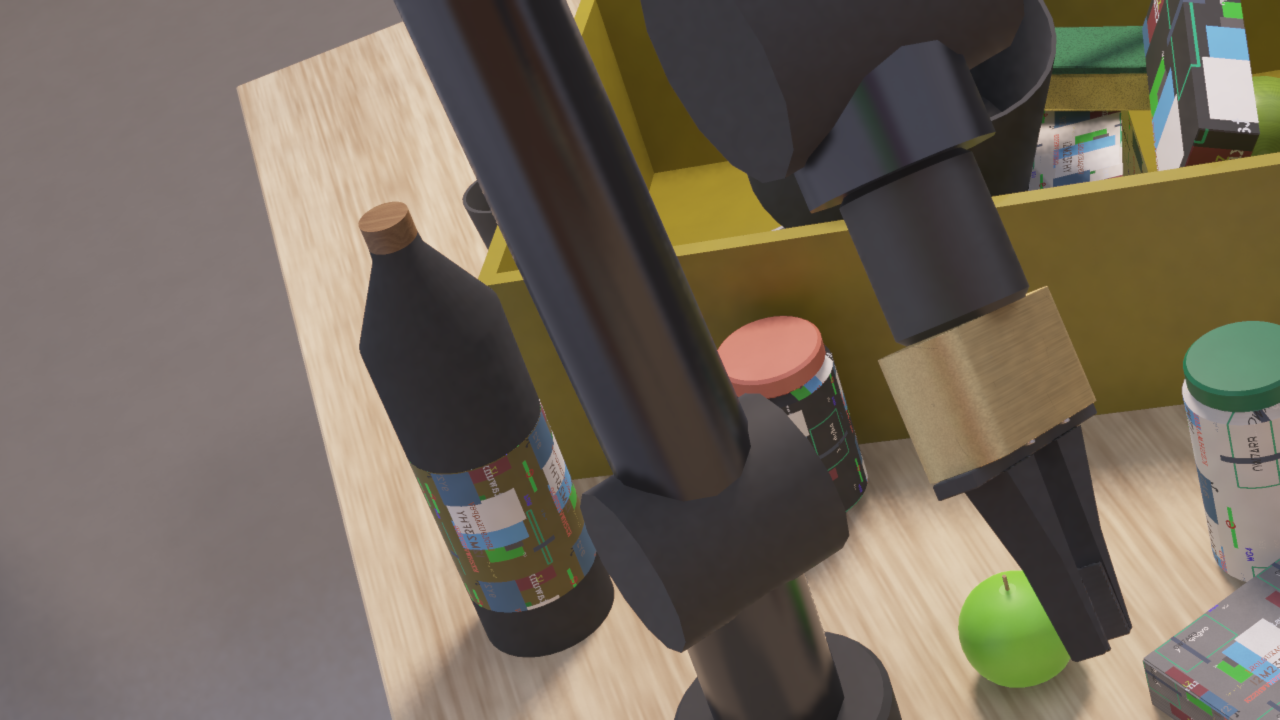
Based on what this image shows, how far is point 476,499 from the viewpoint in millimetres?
1318

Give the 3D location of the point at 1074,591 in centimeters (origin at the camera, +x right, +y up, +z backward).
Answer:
(15.7, -8.4, -79.4)

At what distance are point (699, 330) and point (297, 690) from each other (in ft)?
4.621

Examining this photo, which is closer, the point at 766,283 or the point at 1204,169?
the point at 1204,169

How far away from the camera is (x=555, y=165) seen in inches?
41.22

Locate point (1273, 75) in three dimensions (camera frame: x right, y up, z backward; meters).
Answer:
(0.483, 0.217, -1.678)

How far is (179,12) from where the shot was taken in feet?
13.283

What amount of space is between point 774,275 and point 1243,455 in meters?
0.331

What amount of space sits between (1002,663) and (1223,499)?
0.154 metres

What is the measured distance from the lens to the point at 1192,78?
134.0 centimetres

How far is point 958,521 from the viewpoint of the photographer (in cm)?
138.0

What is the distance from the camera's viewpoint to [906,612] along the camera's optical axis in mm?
1328

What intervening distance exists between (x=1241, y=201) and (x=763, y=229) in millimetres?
481

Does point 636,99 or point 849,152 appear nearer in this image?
point 849,152

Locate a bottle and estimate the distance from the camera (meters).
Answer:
(478, 443), 1.296 meters

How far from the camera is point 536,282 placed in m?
1.085

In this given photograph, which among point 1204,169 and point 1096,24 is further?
point 1096,24

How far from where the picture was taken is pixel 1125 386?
55.36 inches
